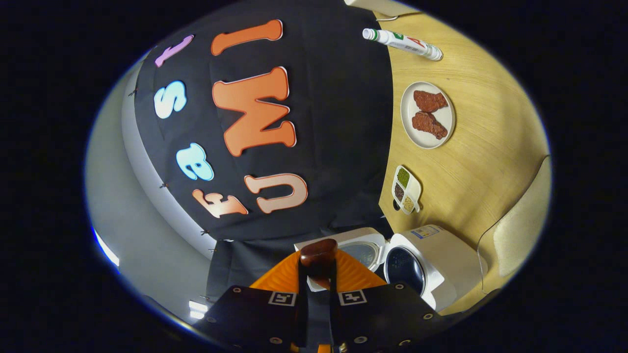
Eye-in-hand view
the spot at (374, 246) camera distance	0.356 metres
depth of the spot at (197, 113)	0.488 metres
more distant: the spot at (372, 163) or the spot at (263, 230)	the spot at (263, 230)
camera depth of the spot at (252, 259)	0.936 metres
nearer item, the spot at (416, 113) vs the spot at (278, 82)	the spot at (416, 113)
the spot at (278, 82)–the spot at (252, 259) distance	1.193 metres
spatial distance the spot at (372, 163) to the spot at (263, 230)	0.850 metres
